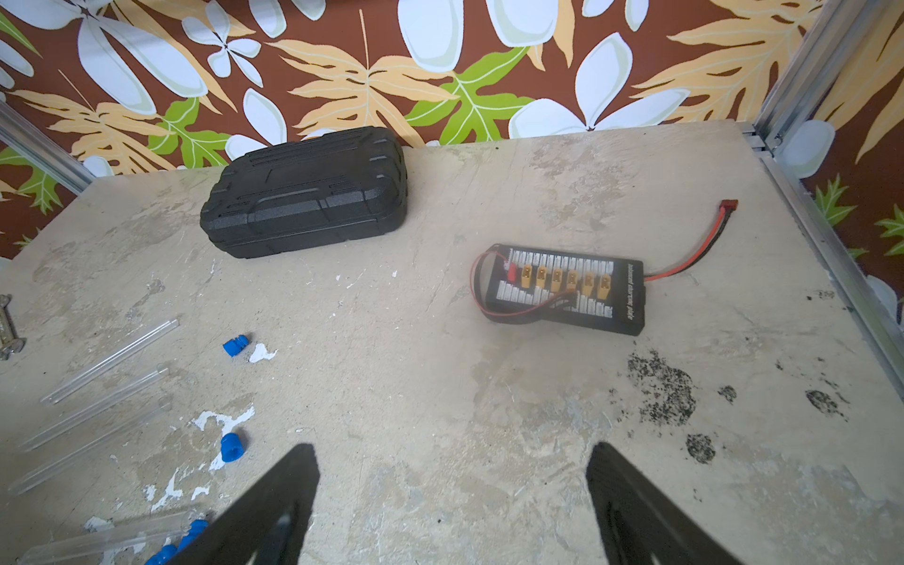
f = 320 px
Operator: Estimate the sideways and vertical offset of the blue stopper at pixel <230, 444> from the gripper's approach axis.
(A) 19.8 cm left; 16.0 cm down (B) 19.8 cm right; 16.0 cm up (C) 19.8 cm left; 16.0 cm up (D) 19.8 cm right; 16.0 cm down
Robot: A
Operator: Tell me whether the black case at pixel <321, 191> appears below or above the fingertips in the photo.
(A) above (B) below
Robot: A
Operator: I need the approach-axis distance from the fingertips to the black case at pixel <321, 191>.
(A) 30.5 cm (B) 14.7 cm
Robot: A
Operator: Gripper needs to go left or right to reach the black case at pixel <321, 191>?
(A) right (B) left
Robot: B
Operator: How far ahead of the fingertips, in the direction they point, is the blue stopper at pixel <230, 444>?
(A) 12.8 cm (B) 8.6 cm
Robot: A
